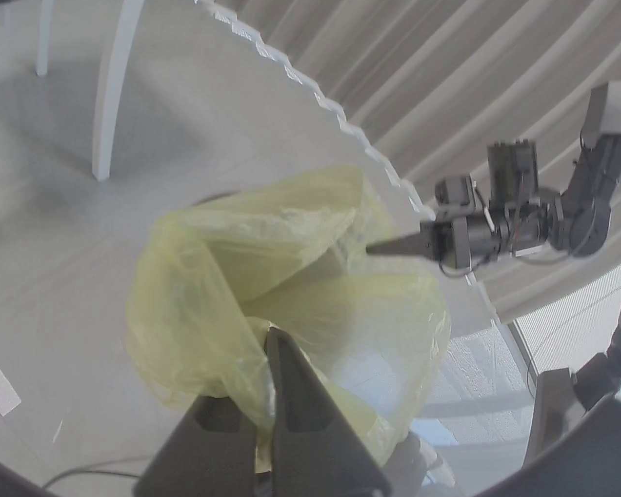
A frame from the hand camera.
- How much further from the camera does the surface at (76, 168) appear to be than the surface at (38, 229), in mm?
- About 69 mm.
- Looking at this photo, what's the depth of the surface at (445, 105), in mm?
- About 1025 mm.
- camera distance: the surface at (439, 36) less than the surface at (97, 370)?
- No.
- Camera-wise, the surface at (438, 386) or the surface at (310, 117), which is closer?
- The surface at (438, 386).
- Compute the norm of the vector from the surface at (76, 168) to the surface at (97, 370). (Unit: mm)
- About 357 mm.
